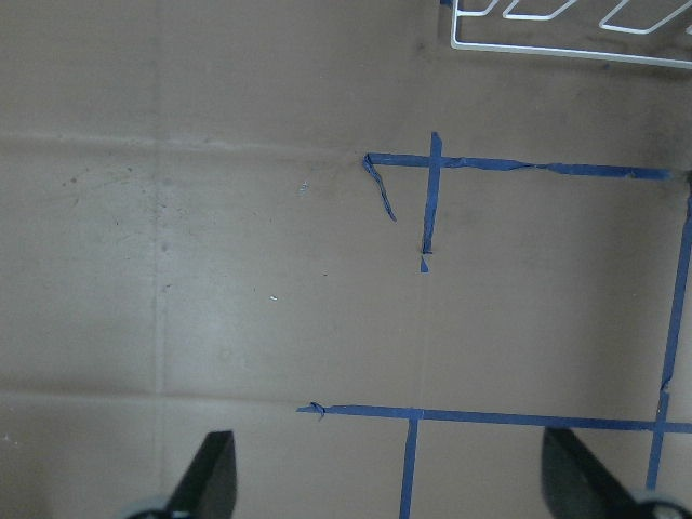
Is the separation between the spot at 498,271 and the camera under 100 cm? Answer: Yes.
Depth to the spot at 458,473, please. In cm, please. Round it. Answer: Approximately 50 cm.
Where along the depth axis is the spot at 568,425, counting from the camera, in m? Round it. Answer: Approximately 0.49 m.
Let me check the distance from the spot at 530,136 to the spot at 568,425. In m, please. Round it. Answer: Approximately 0.28 m.
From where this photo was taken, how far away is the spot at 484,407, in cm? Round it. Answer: Approximately 49 cm.
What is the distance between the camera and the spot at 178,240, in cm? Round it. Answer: Approximately 47 cm.
